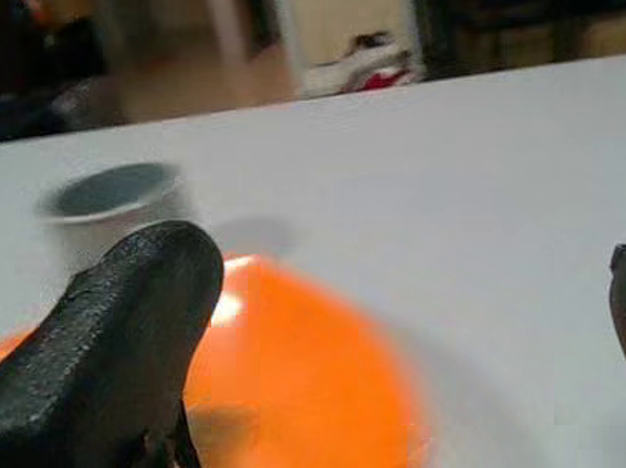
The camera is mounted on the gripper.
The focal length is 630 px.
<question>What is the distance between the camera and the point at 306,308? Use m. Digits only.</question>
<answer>0.268</answer>
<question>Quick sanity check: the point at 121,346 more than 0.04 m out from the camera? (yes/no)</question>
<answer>yes</answer>
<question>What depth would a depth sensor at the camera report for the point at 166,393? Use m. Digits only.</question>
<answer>0.080</answer>
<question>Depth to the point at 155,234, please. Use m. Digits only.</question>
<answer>0.089</answer>
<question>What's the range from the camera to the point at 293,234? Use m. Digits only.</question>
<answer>0.459</answer>
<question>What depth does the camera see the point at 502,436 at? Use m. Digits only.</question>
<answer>0.265</answer>
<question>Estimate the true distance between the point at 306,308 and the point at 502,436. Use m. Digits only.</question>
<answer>0.100</answer>
